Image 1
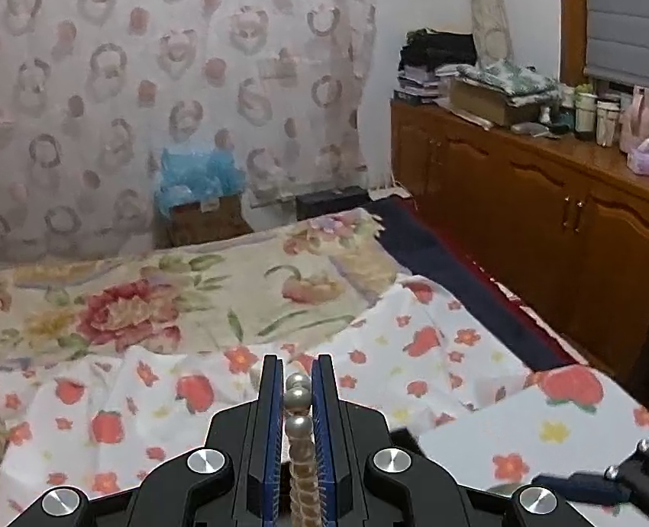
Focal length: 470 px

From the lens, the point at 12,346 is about 0.92 meters away.
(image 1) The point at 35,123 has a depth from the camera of 1.60 meters.
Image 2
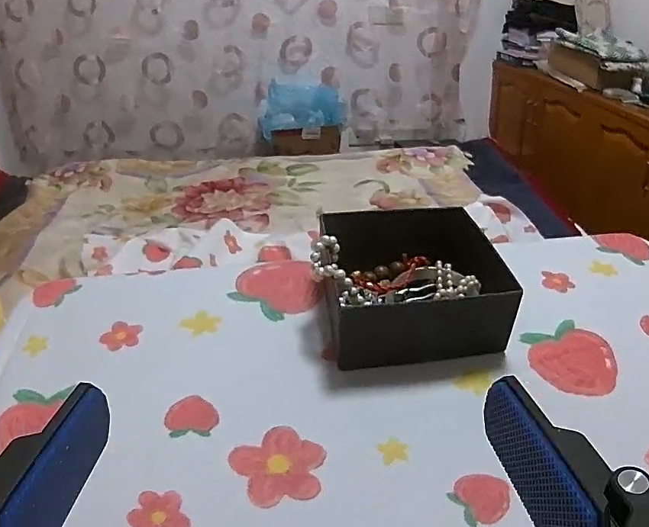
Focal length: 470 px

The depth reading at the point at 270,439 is 0.27 meters.
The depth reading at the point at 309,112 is 2.02 meters.
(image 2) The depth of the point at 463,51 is 2.06 meters.
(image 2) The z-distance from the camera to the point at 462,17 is 1.96 meters.
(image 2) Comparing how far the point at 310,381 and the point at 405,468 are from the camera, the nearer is the point at 405,468.
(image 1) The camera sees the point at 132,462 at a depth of 0.63 meters.
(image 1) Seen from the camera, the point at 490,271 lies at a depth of 1.86 meters.
